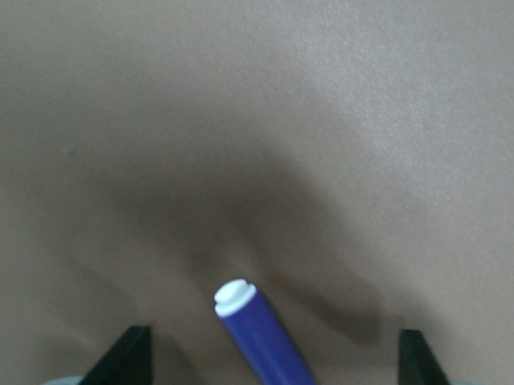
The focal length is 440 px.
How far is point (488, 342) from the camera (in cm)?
15.2
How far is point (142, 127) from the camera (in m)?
0.137
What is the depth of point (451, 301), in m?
0.149
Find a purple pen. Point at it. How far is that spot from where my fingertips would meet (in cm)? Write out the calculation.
Where the fingertips would meet: pixel (275, 340), depth: about 16.4 cm
Purple pen: pixel (283, 369), depth: about 14.2 cm
Forward = object depth - fingertip depth = 14.2 - 16.4 = -2.2 cm
Right of the fingertips: about 0.4 cm
Down from the fingertips: about 0.1 cm
Straight-line distance = sqrt(forward^2 + right^2 + down^2) = sqrt((-2.2)^2 + 0.4^2 + 0.1^2) = 2.2 cm
